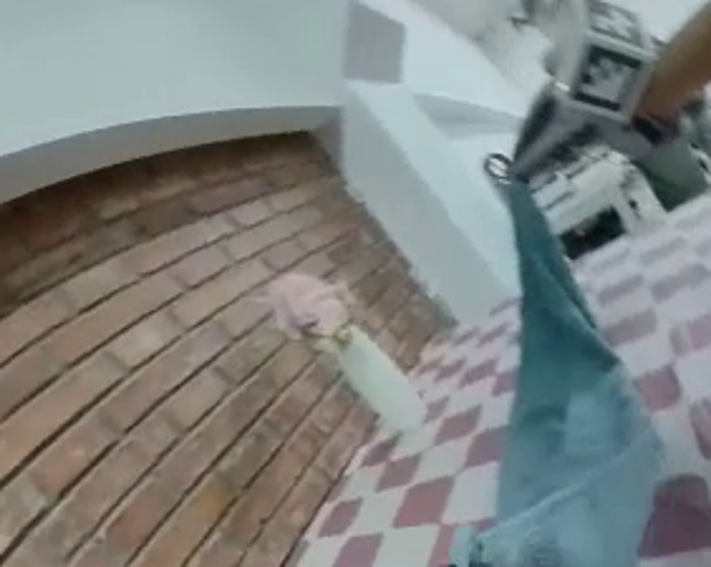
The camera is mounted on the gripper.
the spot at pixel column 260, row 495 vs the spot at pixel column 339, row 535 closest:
the spot at pixel column 339, row 535
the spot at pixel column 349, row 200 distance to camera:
117 cm
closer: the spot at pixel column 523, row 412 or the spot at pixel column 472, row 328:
the spot at pixel column 523, row 412
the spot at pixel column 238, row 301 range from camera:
73 cm
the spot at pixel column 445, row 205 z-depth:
110 cm
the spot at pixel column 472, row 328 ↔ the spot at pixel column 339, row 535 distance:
56 cm
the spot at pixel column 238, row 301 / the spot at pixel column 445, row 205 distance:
65 cm
